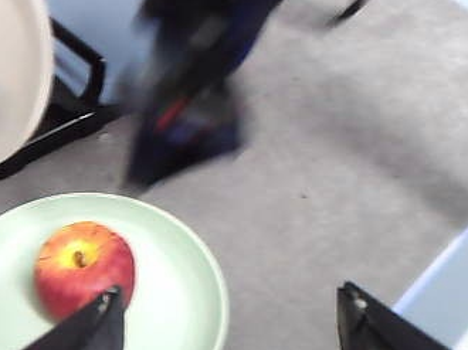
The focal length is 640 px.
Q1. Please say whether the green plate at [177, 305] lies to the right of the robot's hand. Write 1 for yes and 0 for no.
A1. 0

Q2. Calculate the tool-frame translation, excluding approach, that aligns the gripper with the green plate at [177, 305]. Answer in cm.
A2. You'd move 4.1 centimeters left and 19.5 centimeters down.

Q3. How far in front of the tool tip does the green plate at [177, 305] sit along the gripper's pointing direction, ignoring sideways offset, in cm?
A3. The green plate at [177, 305]: 31.6 centimeters.

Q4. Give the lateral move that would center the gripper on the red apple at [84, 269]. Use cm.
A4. Approximately 10.1 centimeters left.

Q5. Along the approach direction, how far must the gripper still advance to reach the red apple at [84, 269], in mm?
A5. Approx. 276 millimeters.

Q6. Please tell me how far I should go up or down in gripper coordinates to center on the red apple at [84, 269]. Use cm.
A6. It's 14.3 centimeters down in the gripper's frame.

